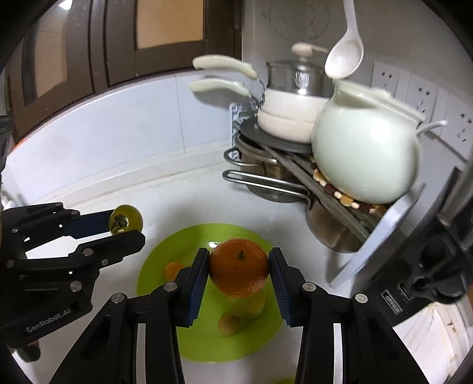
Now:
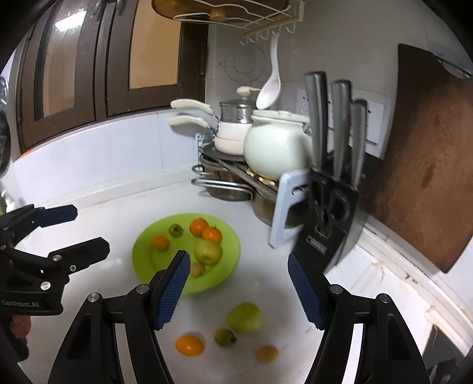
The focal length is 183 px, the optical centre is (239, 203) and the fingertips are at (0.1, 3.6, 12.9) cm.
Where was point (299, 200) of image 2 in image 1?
[387, 238]
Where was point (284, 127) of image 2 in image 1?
[390, 119]
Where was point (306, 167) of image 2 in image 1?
[409, 190]
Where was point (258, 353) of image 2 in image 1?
out of view
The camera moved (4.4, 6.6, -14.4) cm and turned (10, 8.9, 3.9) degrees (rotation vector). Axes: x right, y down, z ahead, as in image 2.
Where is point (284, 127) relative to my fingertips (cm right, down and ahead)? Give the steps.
Same point in image 1: (390, 119)
Lens distortion: too large to triangulate
Estimated depth ≈ 28.7 cm
Right of the camera ≈ 7.8 cm
Down from the camera ≈ -13.0 cm
From the fingertips = (right, down, depth) − fingertips = (7.8, -13.0, 28.7) − (0.1, 3.6, 12.9) = (7.7, -16.6, 15.8) cm
Between the fingers? no
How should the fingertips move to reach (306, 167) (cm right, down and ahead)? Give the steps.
Same point in image 1: (409, 190)
Lens distortion: too large to triangulate
Estimated depth ≈ 31.3 cm
Right of the camera ≈ 12.3 cm
Down from the camera ≈ -6.6 cm
From the fingertips = (right, down, depth) − fingertips = (12.3, -6.6, 31.3) − (0.1, 3.6, 12.9) = (12.2, -10.2, 18.4) cm
Between the fingers? no
